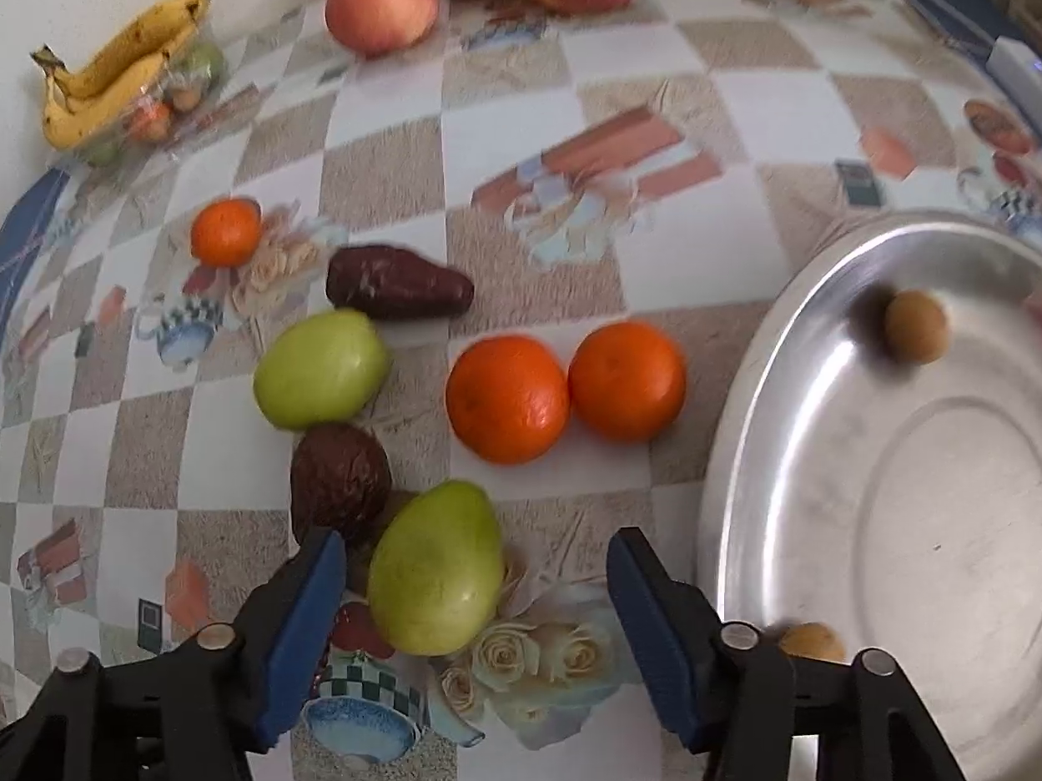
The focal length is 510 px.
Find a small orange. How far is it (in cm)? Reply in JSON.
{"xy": [508, 405], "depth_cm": 14.2}
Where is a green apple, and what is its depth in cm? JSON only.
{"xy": [434, 579], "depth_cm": 13.2}
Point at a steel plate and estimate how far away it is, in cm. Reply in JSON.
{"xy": [883, 507], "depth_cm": 12.6}
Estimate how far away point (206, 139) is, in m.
0.301
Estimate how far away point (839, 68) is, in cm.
16.8
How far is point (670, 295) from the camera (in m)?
0.170
